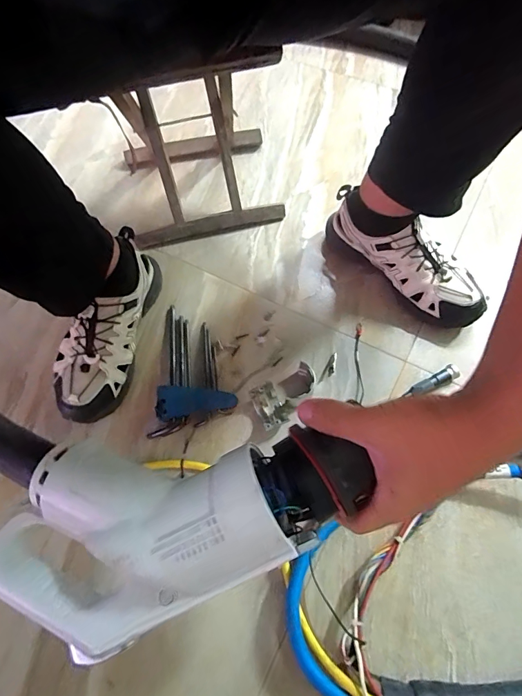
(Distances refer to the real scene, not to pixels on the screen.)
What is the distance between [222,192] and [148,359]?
354 millimetres

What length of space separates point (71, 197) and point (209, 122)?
55.9 cm

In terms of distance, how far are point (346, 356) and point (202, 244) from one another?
320 mm

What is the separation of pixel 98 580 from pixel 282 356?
1.215 feet

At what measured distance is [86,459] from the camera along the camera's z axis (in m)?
0.294

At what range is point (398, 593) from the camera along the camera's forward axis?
1.492 feet

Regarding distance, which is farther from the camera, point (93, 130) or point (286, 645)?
point (93, 130)

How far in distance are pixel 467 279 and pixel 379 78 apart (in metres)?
0.607

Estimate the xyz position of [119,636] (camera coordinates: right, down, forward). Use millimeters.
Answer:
(-93, 191, 260)

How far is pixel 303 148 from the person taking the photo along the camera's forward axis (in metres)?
0.794

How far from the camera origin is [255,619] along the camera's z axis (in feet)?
1.489

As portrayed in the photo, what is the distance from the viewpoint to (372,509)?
10.25 inches

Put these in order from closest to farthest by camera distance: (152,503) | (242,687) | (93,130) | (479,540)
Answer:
(152,503) < (242,687) < (479,540) < (93,130)

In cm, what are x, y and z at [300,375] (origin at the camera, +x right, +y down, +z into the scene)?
(5.8, 4.0, 57.3)

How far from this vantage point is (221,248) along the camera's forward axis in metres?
0.689

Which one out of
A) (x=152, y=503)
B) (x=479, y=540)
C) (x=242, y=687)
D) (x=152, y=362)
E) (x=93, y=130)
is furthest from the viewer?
(x=93, y=130)

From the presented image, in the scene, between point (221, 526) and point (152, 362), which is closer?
point (221, 526)

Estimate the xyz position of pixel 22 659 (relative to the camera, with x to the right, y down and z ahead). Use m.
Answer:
(-0.274, 0.357, 0.452)

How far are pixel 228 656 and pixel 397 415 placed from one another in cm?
38.3

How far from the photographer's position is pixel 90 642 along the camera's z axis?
0.261 meters

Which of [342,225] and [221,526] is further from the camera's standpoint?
[342,225]

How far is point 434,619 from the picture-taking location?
17.52 inches

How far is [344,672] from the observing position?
39.8 centimetres
